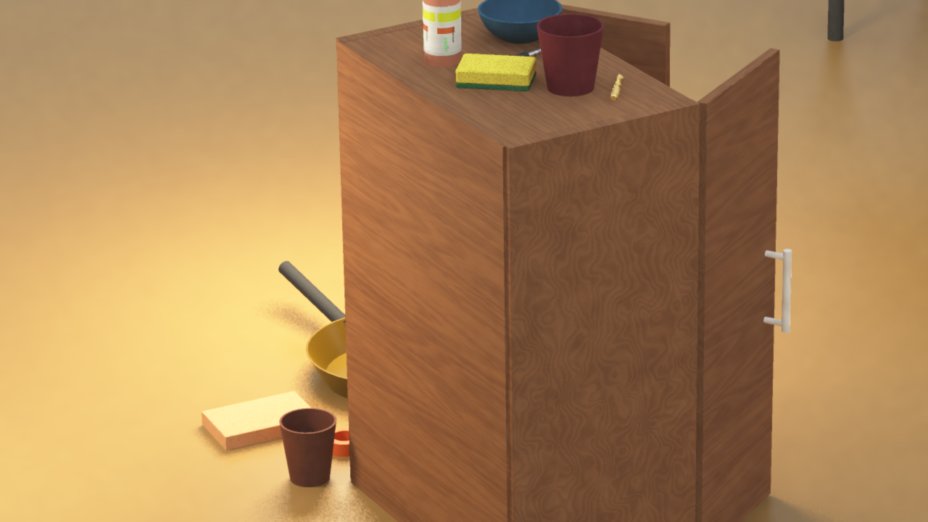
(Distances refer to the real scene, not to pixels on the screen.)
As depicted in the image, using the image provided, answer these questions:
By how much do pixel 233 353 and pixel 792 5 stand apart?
5.571 feet

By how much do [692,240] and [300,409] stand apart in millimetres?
693

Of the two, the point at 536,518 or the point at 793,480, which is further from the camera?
the point at 793,480

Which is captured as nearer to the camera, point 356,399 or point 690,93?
point 356,399

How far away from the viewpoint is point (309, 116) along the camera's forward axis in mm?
6154

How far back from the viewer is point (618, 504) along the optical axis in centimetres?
462.4

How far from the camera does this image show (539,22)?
4.50m

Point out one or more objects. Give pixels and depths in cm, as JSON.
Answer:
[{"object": "bowl", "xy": [516, 17], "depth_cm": 471.2}]

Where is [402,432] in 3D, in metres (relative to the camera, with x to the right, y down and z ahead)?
(-0.081, 0.223, 4.767)

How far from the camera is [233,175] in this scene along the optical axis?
19.443 ft

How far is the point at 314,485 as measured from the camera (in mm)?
4930

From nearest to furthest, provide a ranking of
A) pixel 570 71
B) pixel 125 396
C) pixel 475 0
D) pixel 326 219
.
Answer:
pixel 570 71, pixel 125 396, pixel 326 219, pixel 475 0

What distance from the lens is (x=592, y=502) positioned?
4601 mm

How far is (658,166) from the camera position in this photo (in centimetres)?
446.5

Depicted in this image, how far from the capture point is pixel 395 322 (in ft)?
15.46

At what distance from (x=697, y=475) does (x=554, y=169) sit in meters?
0.52

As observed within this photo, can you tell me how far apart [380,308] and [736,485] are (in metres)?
0.52

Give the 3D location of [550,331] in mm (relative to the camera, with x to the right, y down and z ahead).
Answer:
(106, 86, 4471)
